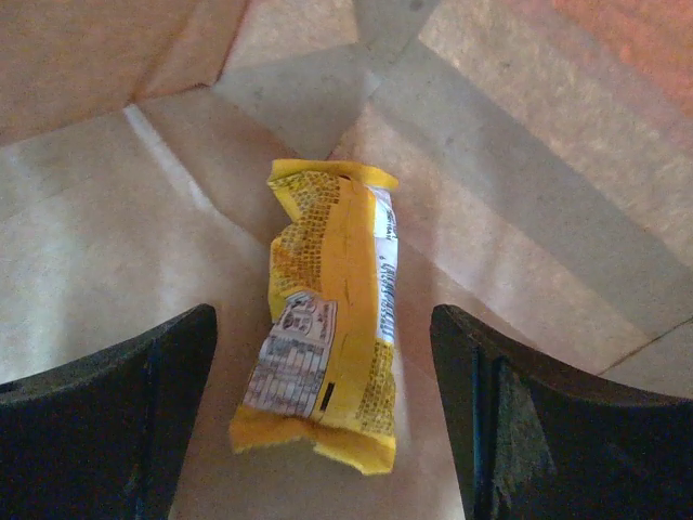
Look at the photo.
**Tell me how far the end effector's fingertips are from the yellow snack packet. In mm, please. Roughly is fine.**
9

